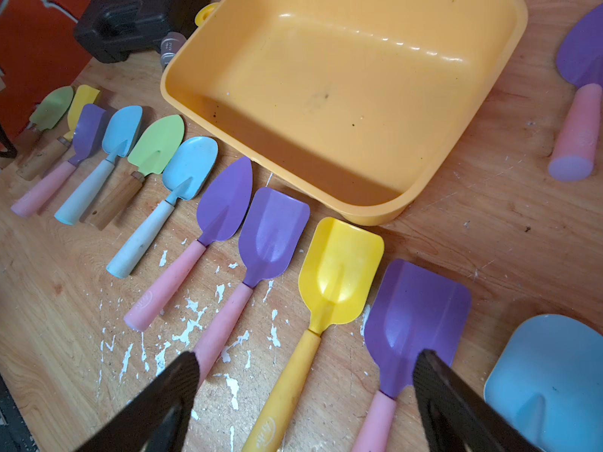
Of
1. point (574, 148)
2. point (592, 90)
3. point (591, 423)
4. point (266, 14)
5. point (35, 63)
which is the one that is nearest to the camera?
point (591, 423)

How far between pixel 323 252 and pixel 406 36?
280 millimetres

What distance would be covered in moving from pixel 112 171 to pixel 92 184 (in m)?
0.035

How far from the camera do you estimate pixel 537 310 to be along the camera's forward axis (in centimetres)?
20.2

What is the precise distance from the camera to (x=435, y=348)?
8.10 inches

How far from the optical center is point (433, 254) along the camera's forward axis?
0.237 metres

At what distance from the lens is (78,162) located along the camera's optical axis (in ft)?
1.446

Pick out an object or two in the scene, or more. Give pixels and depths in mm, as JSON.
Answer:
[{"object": "purple shovel", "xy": [416, 313], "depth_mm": 218}]

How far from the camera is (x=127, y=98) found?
0.469 m

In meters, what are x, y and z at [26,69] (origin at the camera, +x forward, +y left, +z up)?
(0.526, 0.567, 0.301)

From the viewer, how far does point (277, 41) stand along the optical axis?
39.0 centimetres

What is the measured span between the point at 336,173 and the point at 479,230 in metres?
0.151

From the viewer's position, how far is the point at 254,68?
387 millimetres

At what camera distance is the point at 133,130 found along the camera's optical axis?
41.2 centimetres

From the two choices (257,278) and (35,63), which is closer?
(257,278)

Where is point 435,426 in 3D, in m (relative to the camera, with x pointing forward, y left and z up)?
(0.083, -0.044, -0.061)

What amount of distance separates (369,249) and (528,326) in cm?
12.7

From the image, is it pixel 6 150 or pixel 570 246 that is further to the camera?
pixel 6 150
